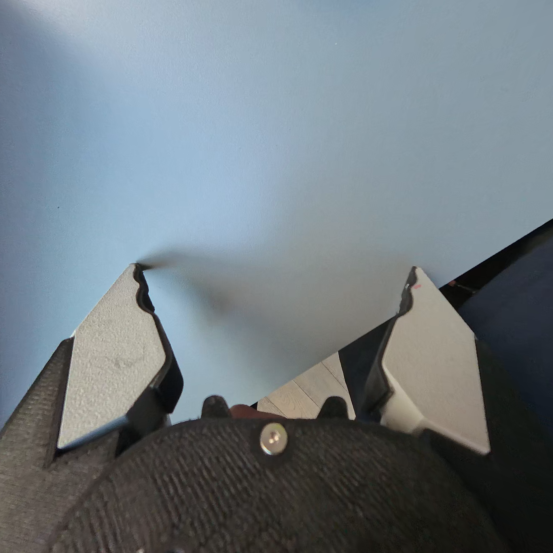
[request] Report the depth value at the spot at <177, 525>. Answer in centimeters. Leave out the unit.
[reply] 3.9
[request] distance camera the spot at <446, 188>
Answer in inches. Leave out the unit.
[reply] 4.9
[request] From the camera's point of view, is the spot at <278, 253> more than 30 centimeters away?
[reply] no
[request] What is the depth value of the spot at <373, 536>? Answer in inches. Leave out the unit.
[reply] 1.5
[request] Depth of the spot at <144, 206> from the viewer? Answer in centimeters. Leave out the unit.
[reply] 12.8
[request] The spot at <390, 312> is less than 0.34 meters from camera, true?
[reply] yes
